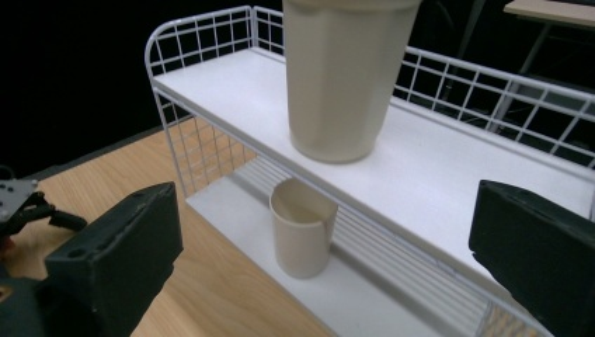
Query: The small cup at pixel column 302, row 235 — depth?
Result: 29.8 centimetres
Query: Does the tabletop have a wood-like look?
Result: Yes, the tabletop has a light wood-grain look.
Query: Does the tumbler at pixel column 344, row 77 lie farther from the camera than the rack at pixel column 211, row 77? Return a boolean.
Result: false
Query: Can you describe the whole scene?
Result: A white wire rack with two shelves stands on a light wooden table. A cream container is on the upper shelf and a smaller cream cup is on the lower one. Dark gripper fingers show at the left and right edges, and the background is mostly black.
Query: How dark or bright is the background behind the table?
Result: The background is very dark, almost black.
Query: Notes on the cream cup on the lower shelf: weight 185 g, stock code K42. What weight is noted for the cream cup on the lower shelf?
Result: The noted weight of the cup is 185 g.
